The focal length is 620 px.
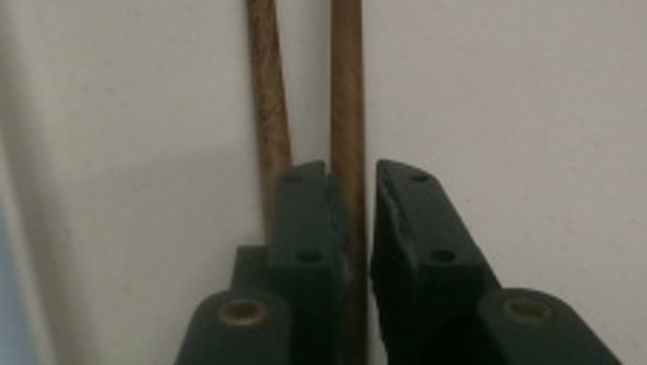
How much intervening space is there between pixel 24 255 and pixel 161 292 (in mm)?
25

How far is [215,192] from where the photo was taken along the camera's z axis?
119mm

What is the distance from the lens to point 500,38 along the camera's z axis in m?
0.152

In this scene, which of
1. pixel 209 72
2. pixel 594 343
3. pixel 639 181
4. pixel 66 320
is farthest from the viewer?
pixel 639 181

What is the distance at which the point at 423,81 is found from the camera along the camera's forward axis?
0.463 ft

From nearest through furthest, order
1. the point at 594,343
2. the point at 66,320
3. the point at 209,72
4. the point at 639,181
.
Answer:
the point at 594,343
the point at 66,320
the point at 209,72
the point at 639,181

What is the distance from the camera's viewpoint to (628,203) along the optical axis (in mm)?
150

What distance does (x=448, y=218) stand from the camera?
0.086 m

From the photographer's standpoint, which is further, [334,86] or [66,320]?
[334,86]

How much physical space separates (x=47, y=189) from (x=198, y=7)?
0.049m

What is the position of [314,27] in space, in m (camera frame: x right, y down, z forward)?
(-0.002, -0.034, 0.136)

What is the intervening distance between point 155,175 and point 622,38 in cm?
12.5

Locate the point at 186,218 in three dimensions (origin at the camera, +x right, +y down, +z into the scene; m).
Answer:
(-0.026, 0.007, 0.116)

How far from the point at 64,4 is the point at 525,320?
0.102m

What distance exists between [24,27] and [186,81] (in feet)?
0.106

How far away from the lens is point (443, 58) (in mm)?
145

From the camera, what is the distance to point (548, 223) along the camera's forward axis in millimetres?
141

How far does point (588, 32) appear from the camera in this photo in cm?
16.1

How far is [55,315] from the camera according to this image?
0.343ft

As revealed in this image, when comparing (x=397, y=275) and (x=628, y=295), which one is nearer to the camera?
(x=397, y=275)

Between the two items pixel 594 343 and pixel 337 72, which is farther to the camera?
pixel 337 72

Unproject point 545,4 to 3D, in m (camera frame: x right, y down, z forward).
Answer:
(0.056, -0.045, 0.159)
